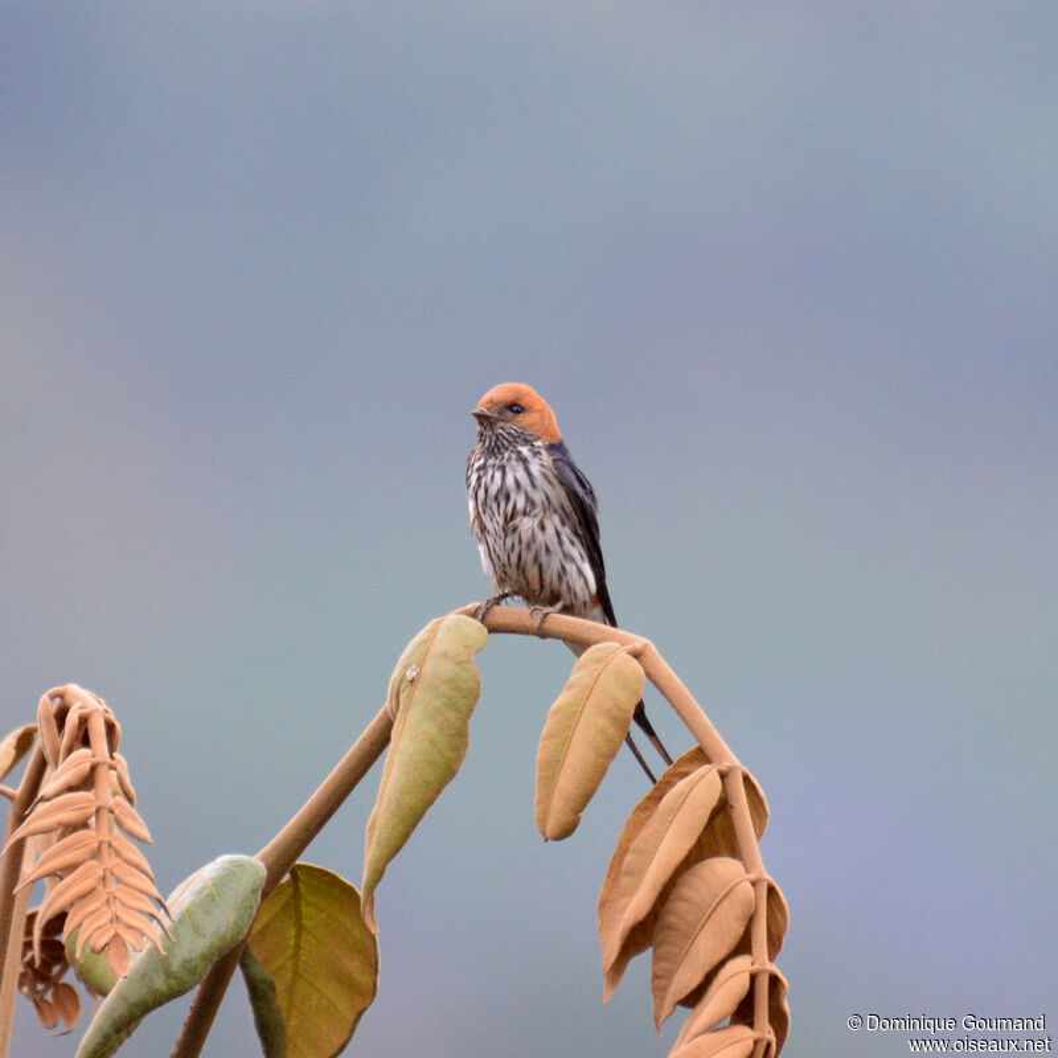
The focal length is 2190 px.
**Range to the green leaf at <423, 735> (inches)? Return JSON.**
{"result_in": 32.8}

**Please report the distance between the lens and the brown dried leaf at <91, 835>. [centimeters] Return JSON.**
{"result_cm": 78.9}

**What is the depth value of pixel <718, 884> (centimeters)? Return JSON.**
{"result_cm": 81.9}

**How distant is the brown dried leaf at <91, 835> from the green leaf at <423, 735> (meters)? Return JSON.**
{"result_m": 0.129}

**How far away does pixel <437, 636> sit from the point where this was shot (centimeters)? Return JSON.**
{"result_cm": 85.8}

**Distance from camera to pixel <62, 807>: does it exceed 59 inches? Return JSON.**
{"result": false}

